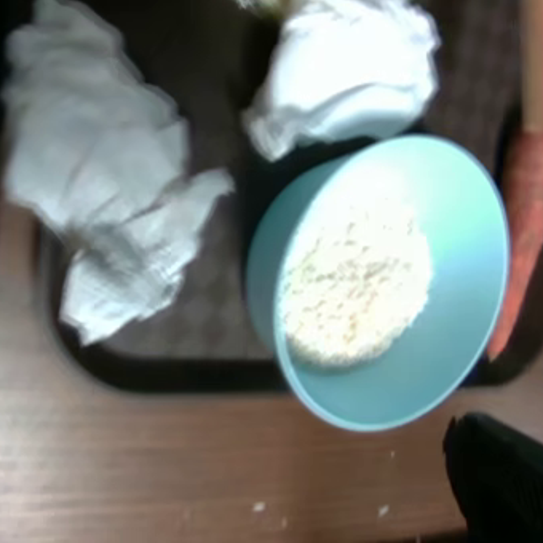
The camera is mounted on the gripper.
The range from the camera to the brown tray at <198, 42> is 20.2 centimeters.
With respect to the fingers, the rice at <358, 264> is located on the right.
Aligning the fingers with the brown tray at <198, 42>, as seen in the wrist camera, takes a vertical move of 5.8 centimeters up.
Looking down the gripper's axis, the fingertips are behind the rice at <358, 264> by 14.0 centimeters.
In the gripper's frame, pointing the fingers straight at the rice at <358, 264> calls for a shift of 7.2 centimeters right and 3.5 centimeters down.
